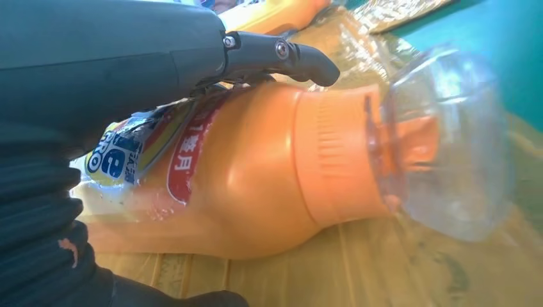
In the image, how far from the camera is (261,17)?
17.08 inches

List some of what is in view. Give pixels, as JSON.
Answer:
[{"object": "bottle", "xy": [256, 173]}]
